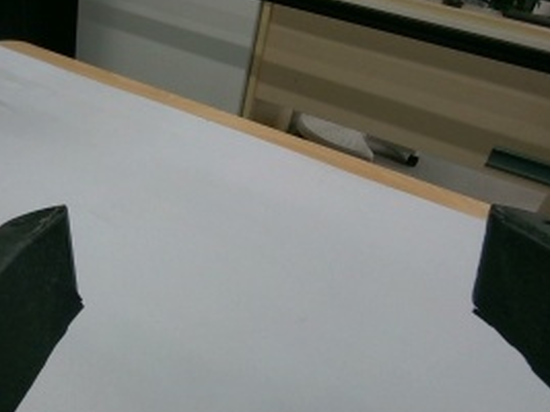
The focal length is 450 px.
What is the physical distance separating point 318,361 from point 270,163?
0.739 ft

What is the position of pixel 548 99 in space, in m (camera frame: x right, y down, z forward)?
(0.737, -0.288, 1.266)

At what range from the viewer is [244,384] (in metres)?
0.212

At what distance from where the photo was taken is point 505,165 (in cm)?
139.7

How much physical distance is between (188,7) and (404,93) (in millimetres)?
778

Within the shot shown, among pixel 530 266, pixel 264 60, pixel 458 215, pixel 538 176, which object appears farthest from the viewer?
pixel 264 60

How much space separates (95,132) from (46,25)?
4.088 ft

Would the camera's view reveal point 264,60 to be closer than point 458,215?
No

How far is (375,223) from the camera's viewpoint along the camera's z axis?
14.60 inches

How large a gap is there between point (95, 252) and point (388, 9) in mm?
1264

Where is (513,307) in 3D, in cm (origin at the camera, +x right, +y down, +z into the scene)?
(4.5, 1.9, 9.0)

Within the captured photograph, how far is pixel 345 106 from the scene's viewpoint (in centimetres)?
150.0

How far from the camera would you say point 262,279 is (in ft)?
0.919

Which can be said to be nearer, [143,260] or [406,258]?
[143,260]

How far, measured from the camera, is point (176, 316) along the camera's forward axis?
0.237 metres

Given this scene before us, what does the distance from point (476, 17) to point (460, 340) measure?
1200 millimetres

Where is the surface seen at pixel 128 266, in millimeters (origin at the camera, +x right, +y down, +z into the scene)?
(-87, 36, 261)

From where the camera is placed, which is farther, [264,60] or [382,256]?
[264,60]

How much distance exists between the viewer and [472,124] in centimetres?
137.7

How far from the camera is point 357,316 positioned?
0.891 ft

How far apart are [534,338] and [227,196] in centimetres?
28.6

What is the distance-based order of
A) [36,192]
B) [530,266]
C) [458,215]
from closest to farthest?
[530,266] < [36,192] < [458,215]

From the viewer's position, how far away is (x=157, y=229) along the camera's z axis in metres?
0.298
